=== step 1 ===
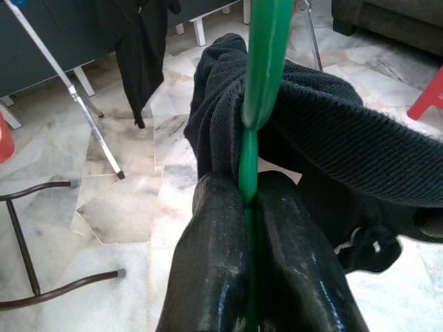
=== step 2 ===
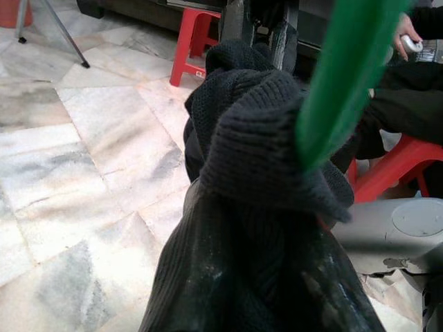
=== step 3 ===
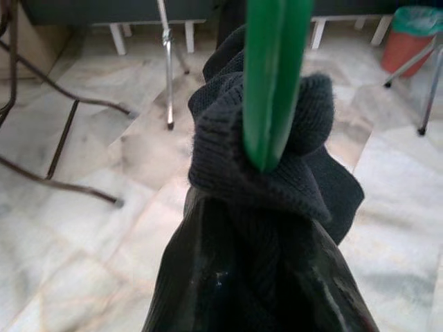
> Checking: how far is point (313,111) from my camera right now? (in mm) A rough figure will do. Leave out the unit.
61
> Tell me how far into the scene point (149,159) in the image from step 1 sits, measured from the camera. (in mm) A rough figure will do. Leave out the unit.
1183
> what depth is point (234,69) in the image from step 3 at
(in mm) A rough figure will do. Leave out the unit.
111
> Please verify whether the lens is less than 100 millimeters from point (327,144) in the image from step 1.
yes
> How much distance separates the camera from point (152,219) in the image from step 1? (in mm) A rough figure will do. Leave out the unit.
1007
